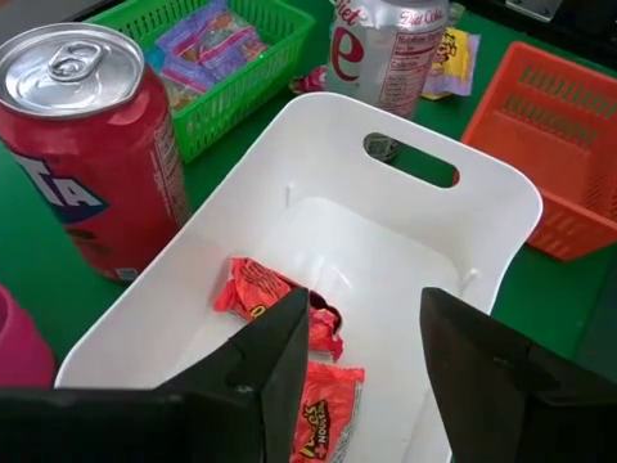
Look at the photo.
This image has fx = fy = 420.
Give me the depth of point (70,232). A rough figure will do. Around 20 cm.
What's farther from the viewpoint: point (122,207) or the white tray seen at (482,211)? The more distant is the white tray seen at (482,211).
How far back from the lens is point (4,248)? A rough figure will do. About 25 cm from the camera.
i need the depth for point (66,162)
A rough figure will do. The camera is 15 cm from point (66,162).
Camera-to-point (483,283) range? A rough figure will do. Roughly 22 cm from the viewpoint.
